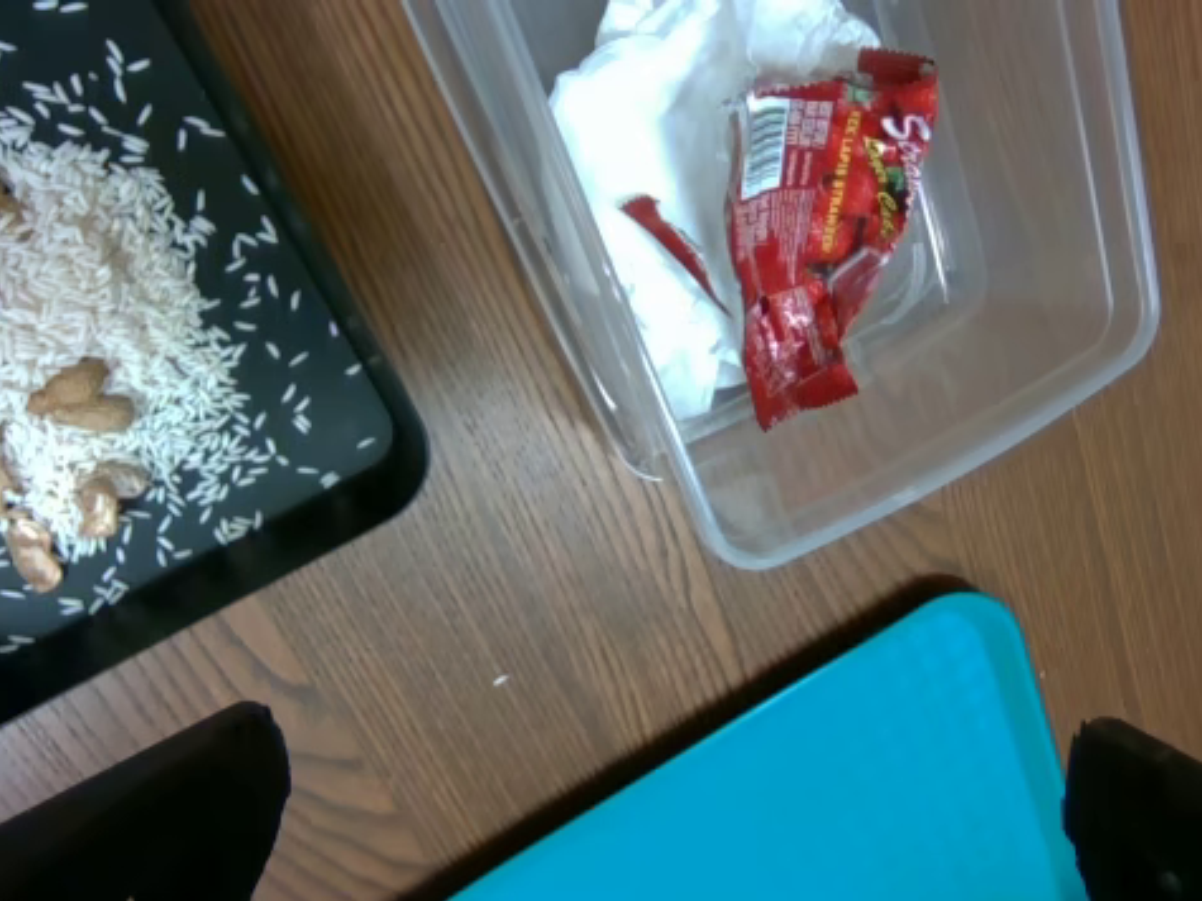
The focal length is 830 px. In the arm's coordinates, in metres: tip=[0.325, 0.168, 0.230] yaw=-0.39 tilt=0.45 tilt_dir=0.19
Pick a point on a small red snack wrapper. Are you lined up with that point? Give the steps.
Small red snack wrapper: at (836, 135)
Spot straight below the gripper: (444, 420)
Gap right in the image ≈ 0.120 m
Gap up in the image ≈ 0.099 m
Image right, in the arm's axes = (cos(yaw), sin(yaw)) = (cos(-0.39), sin(-0.39)) = (0.925, -0.380)
Image up, in the arm's axes = (-sin(yaw), cos(yaw)) = (0.380, 0.925)
Move = gap right × image right + gap up × image up = 0.120 × (0.925, -0.380) + 0.099 × (0.380, 0.925) = (0.149, 0.046) m
Goal = tip + move = (0.325, 0.168) + (0.149, 0.046) = (0.474, 0.214) m
Length of the move = √(0.149² + 0.046²) = 0.156 m
Lined up (within 0.02 m)? 0.156 ≥ 0.02, so no
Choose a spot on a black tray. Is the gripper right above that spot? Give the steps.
Black tray: at (31, 649)
Spot straight below the gripper: (444, 420)
Gap right in the image ≈ -0.139 m
Gap up in the image ≈ -0.071 m
Image right, in the arm's axes = (cos(yaw), sin(yaw)) = (cos(-0.39), sin(-0.39)) = (0.925, -0.380)
Image up, in the arm's axes = (-sin(yaw), cos(yaw)) = (0.380, 0.925)
Move = gap right × image right + gap up × image up = -0.139 × (0.925, -0.380) + (-0.071) × (0.380, 0.925) = (-0.156, -0.013) m
Goal = tip + move = (0.325, 0.168) + (-0.156, -0.013) = (0.169, 0.155) m
Length of the move = √((-0.156)² + (-0.013)²) = 0.157 m
Lined up (within 0.02 m)? 0.157 ≥ 0.02, so no
